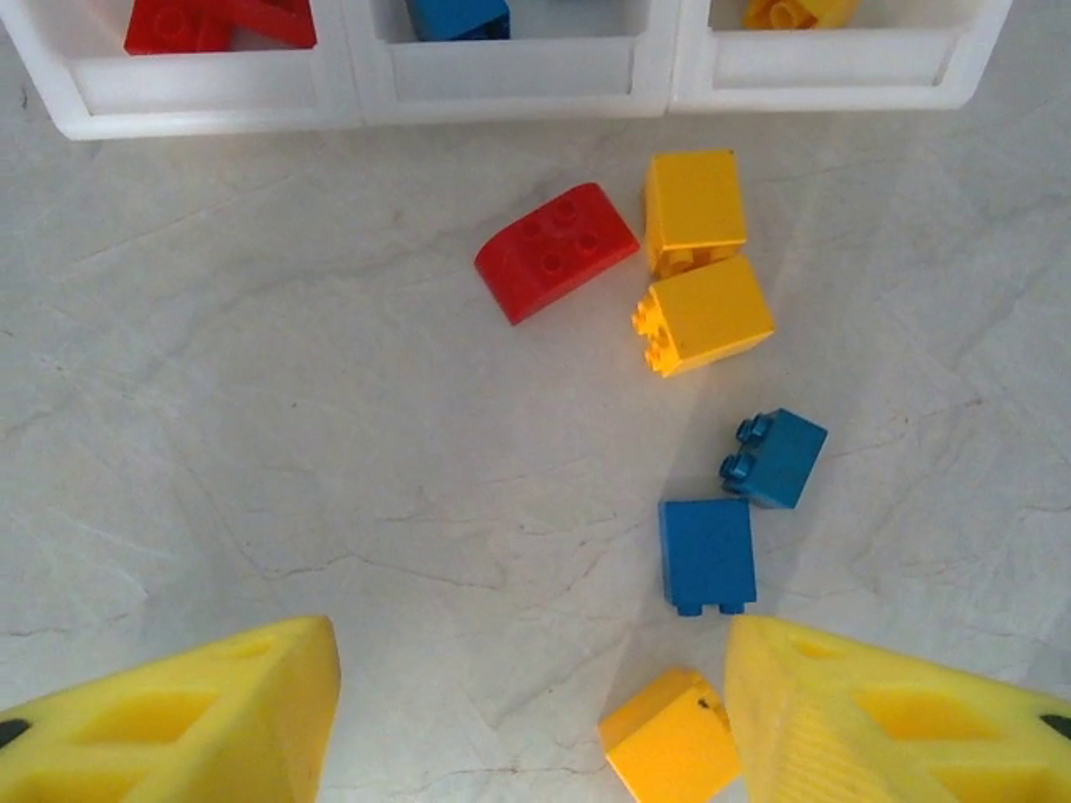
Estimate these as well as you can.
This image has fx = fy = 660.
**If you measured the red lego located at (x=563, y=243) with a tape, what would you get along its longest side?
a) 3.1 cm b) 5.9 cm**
b)

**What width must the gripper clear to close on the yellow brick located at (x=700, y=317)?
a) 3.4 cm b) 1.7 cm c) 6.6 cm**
a)

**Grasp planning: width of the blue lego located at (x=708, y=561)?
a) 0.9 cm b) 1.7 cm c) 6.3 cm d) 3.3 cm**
d)

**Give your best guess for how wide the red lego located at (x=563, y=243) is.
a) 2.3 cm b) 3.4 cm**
b)

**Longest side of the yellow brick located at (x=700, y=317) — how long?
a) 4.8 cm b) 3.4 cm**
a)

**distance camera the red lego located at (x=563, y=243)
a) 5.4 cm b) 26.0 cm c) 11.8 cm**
b)

